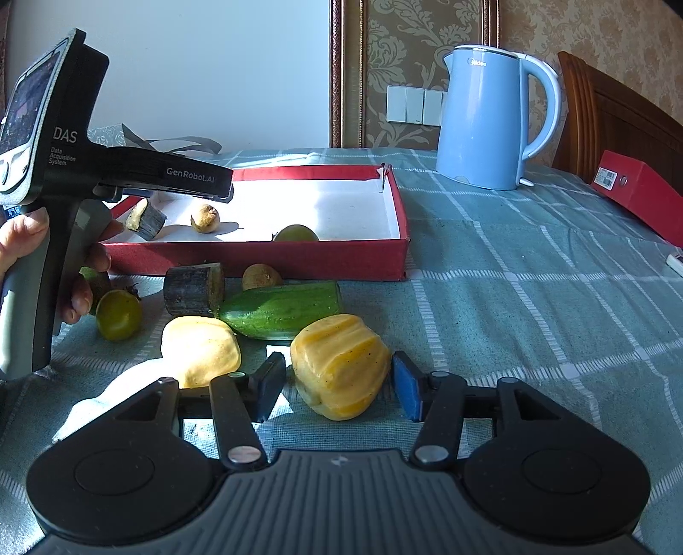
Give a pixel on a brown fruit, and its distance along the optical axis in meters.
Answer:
(261, 278), 0.203 meters

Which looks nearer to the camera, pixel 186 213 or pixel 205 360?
pixel 205 360

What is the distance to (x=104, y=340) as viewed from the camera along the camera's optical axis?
17.7 cm

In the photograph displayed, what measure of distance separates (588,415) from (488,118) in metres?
0.436

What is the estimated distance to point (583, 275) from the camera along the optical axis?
250 mm

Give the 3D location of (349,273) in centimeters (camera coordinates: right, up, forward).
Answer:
(0.8, 0.7, 23.1)

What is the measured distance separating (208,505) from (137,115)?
99.7 centimetres

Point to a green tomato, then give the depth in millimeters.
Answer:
[118, 315], 168 millimeters

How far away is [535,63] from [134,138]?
0.751m

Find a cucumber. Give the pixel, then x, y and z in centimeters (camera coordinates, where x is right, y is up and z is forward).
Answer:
(280,310), at (-3.2, -1.4, 17.2)

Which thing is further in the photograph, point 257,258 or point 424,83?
point 424,83

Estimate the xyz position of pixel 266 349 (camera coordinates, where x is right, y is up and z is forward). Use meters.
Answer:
(-0.041, -0.037, 0.178)

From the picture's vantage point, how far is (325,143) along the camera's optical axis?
2.424 ft

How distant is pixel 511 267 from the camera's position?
0.258 m

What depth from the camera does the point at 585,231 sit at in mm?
330

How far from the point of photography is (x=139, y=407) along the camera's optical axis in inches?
2.82

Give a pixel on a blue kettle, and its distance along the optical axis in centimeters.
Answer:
(491, 120), 40.2 centimeters

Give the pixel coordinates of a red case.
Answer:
(640, 192)

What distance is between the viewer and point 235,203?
0.357m

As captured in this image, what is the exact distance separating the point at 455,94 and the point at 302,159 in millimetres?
301

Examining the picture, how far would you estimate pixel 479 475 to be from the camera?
47mm

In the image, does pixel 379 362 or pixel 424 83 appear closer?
pixel 379 362
